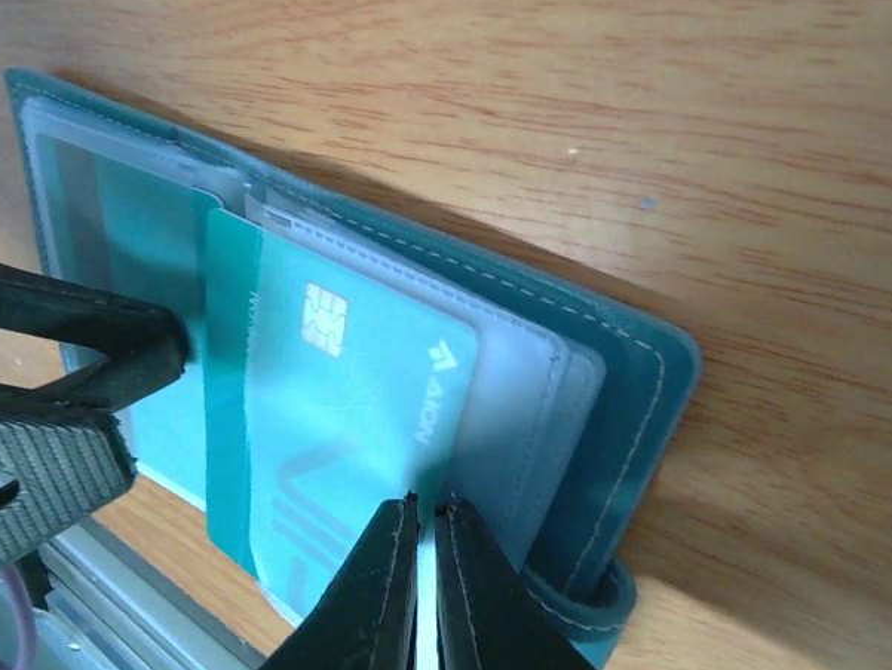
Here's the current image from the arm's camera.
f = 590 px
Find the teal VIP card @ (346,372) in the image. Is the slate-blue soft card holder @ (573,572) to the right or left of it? right
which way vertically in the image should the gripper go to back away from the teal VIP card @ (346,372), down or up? down
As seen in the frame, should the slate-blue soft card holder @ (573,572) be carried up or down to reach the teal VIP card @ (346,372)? up
